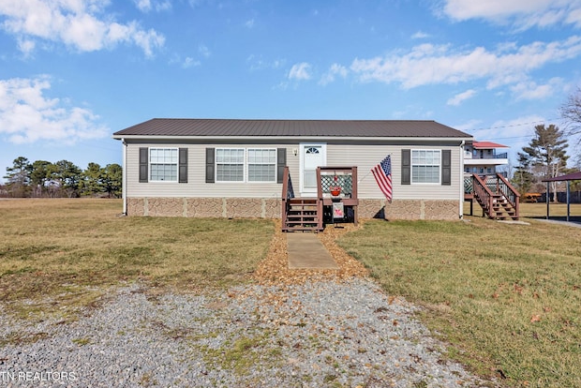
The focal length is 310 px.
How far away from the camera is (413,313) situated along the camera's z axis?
3.42m

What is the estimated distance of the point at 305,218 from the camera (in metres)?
10.8

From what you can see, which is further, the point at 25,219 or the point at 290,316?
the point at 25,219

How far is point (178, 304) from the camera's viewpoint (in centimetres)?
368

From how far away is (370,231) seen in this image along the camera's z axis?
9.84m

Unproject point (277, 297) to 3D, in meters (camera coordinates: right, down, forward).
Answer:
(-0.16, 1.33, 3.92)

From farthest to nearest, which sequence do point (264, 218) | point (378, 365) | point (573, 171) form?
point (573, 171), point (264, 218), point (378, 365)

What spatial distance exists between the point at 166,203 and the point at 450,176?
11.7 metres

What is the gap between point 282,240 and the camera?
26.9ft

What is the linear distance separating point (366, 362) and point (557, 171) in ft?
191

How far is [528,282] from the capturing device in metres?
4.59

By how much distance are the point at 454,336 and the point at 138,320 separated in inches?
125

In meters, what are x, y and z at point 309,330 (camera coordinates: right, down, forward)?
(0.19, 1.34, 3.00)

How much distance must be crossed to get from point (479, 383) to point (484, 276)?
330cm

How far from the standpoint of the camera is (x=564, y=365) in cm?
236

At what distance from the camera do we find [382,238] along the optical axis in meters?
8.52

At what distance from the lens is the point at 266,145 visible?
497 inches

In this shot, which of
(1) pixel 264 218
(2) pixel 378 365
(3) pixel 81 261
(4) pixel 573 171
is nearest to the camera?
(2) pixel 378 365

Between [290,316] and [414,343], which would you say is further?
[290,316]

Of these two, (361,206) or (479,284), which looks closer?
(479,284)

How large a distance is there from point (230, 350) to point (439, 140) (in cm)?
1220

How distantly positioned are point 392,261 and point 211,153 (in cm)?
913

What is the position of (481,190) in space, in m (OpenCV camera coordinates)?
(8.66, -0.15, 13.87)
